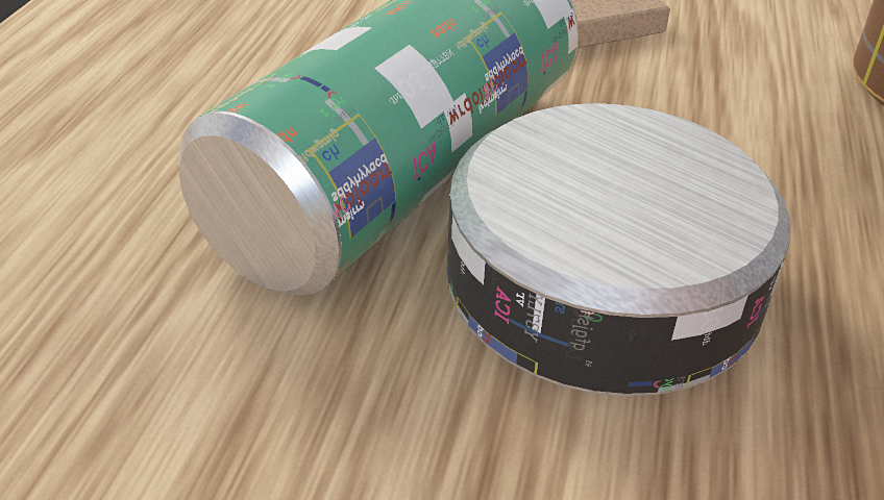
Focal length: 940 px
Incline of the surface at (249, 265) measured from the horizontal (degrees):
90
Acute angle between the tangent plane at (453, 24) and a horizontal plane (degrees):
25
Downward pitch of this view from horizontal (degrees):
40
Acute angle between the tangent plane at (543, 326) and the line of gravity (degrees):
0
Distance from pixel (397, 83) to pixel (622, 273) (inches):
3.1
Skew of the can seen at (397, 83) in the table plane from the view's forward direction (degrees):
32
